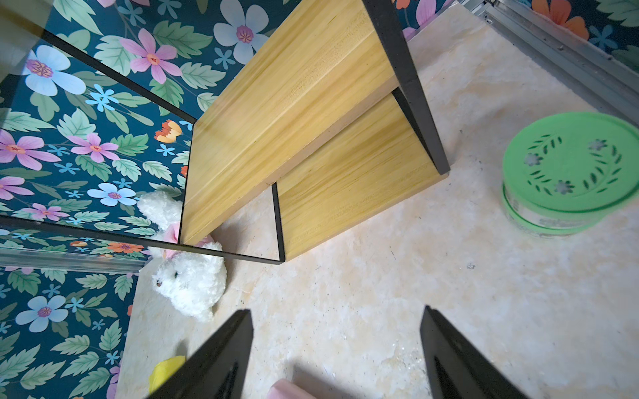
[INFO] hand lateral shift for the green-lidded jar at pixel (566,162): Right 15.0 centimeters
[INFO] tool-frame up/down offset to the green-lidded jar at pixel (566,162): Up 4.0 centimeters
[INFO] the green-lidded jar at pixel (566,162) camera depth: 14.7 centimeters
